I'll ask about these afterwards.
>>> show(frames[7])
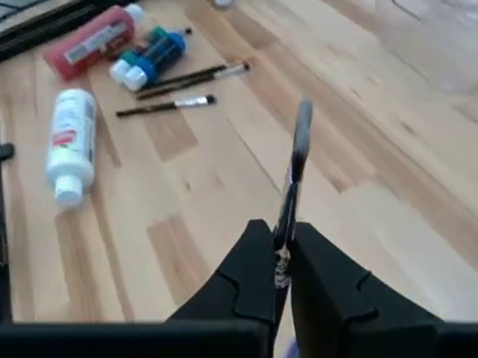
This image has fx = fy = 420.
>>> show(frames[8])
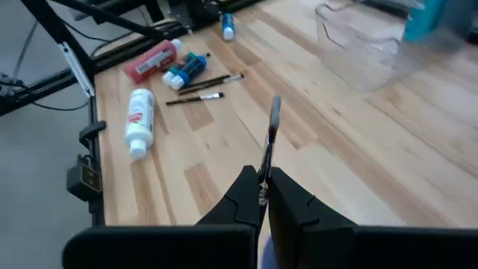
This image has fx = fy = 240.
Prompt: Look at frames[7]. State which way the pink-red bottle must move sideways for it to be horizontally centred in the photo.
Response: right

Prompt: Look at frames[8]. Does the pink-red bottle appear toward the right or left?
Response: left

